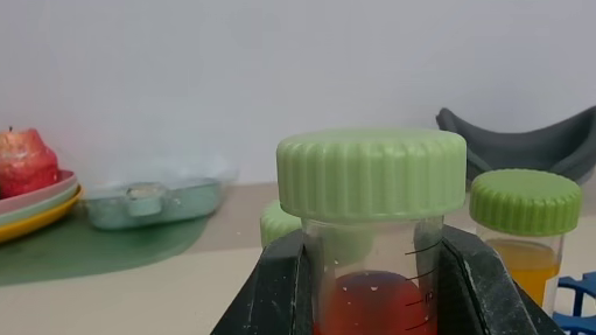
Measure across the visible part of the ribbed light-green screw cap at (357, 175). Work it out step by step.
Actual size: about 3.1 cm
Endpoints: (278, 178), (465, 172)
Size in the image = sqrt((465 - 278)^2 + (178 - 172)^2) = 187 px
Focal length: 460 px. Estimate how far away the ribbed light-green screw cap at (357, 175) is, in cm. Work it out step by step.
Distance = focal length * actual size / size in the image = 460 * 3.1 / 187 = 7.6 cm
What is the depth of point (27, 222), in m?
0.417
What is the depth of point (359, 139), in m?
0.073
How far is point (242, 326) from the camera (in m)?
0.065
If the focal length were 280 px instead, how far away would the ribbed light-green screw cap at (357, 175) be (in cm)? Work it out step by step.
Distance = focal length * actual size / size in the image = 280 * 3.1 / 187 = 4.6 cm
